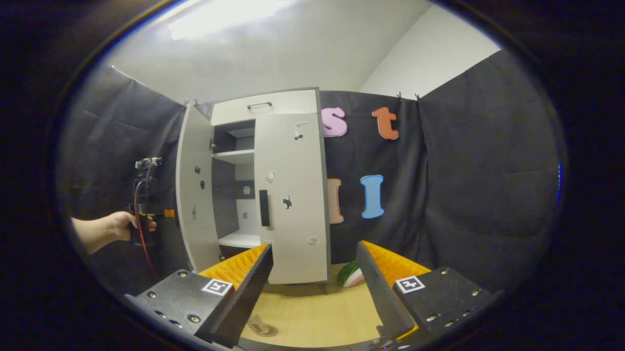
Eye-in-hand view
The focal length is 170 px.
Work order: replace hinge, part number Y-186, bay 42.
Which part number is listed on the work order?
Y-186
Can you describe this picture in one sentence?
A fisheye view past two black and orange gripper jaws shows a pale cabinet with one door open, colourful letters against dark cloth, and a hand holding another gripper on the left.
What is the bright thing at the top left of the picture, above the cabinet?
A ceiling light
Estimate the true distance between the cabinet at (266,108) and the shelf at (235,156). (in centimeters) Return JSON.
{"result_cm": 32.0}
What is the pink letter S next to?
The pink S is next to an orange letter t.
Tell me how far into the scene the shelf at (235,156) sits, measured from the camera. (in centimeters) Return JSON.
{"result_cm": 77.5}
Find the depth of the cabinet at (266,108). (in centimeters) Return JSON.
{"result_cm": 65.5}
